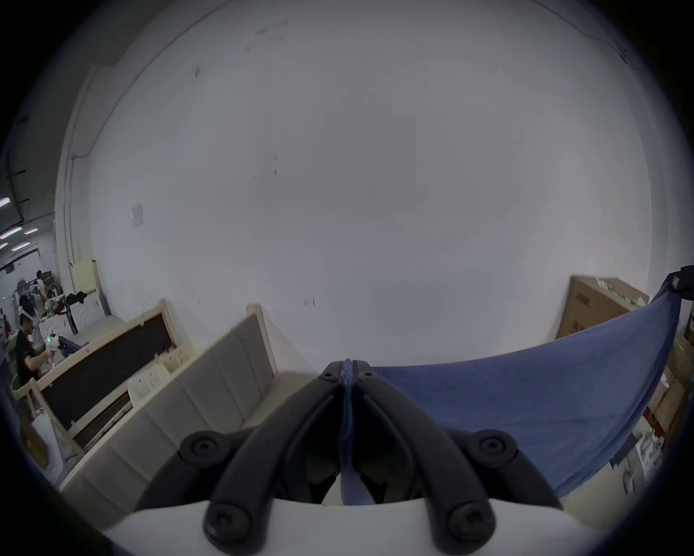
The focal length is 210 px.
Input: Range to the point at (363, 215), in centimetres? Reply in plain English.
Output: The range from the camera to the point at (363, 215) is 70.0 cm.
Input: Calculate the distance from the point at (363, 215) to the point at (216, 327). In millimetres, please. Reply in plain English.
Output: The actual distance between the point at (363, 215) and the point at (216, 327) is close to 1011 mm.
